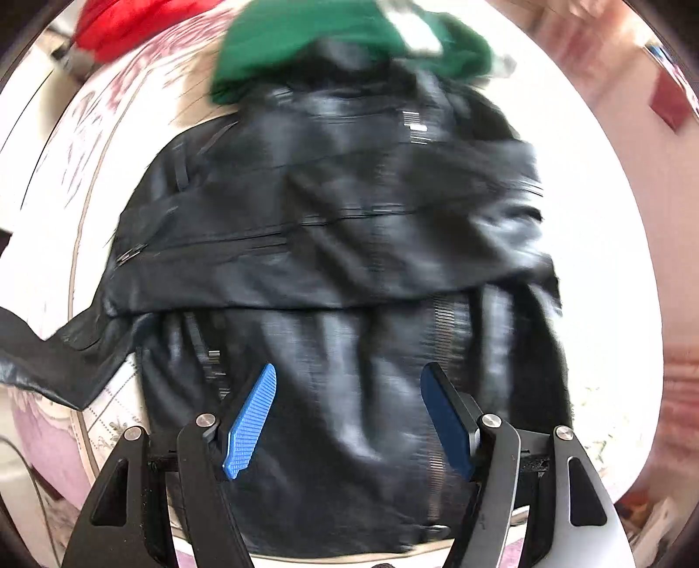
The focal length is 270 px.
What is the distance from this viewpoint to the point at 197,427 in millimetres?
64

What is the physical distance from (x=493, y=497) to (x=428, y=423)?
99mm

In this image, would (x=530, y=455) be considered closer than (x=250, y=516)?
Yes

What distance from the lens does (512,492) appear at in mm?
40

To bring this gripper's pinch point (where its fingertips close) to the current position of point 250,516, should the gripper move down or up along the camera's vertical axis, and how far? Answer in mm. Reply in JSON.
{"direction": "down", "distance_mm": 112}

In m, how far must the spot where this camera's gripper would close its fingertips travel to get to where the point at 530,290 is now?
0.120

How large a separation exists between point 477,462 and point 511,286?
0.119 m

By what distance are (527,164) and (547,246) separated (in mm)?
63

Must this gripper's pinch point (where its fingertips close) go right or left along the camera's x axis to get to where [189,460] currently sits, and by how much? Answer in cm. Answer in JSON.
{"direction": "left", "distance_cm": 4.2}

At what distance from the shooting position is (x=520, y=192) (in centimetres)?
14.2

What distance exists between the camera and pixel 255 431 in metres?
0.084

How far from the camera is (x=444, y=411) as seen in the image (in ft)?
0.269

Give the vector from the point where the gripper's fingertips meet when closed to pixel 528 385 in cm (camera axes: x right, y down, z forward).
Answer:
(11.0, 1.9, 0.2)

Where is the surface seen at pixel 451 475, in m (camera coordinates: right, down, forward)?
(0.063, 0.108, 0.125)

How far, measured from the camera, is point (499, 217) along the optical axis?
0.141 metres

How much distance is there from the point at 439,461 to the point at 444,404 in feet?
0.257

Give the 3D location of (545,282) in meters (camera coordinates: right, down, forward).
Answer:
(0.127, -0.009, 0.137)

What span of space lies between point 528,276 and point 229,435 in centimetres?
17.3

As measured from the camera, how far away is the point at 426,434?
0.438 feet

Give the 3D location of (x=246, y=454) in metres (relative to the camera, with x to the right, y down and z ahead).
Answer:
(-0.033, 0.051, 0.071)

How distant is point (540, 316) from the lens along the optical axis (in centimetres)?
13.6

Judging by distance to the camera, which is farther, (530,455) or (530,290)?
(530,290)

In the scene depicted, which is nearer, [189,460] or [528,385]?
[189,460]

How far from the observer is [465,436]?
64mm
